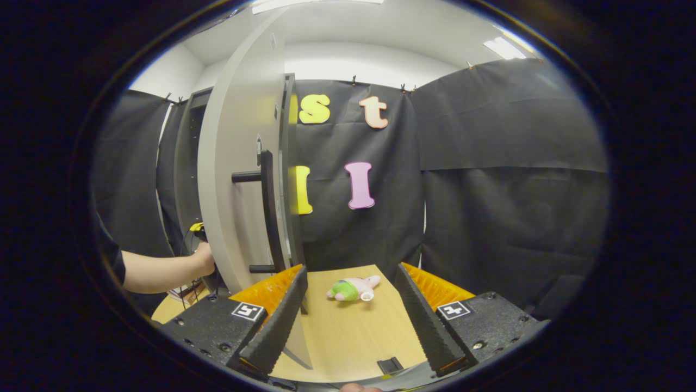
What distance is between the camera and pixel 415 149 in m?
1.144

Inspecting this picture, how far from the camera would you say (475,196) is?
72.8 centimetres

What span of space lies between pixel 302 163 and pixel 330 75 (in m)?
0.968

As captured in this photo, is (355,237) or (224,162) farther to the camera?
(355,237)

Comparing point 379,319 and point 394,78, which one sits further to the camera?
point 394,78

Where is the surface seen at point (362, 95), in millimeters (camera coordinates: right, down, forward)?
(110, -946, 1146)

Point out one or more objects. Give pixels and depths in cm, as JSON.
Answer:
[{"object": "cabinet door", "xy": [234, 179], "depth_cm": 14.1}]

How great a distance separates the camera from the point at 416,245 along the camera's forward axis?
1.119 meters

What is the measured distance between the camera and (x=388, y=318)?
1.488 feet

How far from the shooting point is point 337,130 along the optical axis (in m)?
1.065

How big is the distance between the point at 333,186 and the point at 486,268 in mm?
1020

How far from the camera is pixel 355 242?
3.320 ft

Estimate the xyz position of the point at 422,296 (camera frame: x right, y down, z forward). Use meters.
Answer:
(0.047, 0.071, 0.088)

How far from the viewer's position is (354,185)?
100.1cm

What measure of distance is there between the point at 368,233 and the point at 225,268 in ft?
3.149

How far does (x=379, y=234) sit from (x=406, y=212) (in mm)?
251

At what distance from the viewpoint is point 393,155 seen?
112.5cm

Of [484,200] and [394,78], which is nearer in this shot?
[484,200]
